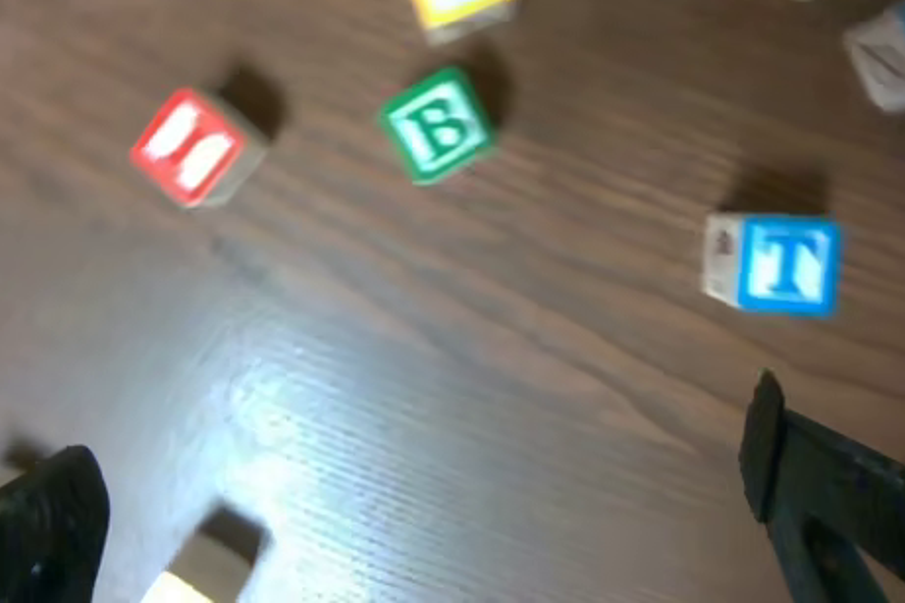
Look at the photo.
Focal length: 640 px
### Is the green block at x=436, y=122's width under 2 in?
Yep

